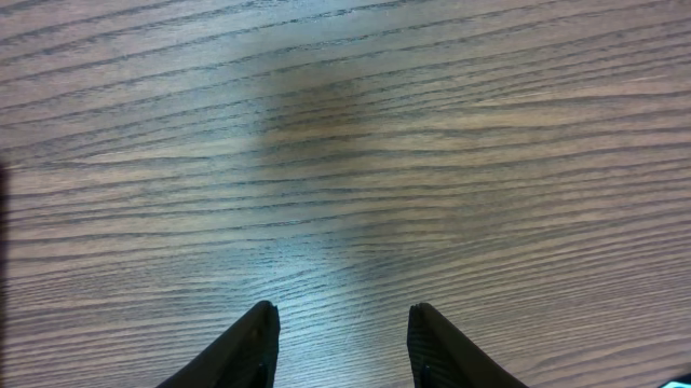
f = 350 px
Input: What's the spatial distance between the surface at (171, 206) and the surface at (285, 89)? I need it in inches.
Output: About 3.0 in, straight-line.
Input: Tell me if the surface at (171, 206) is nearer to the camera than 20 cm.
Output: yes
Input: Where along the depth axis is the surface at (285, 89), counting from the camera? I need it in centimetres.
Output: Roughly 15.0 cm.
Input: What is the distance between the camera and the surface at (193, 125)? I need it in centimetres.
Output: The depth is 15.1 cm.
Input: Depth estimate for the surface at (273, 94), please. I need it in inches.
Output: Approximately 5.9 in.
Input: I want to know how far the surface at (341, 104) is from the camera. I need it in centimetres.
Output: 15.4 cm or so.
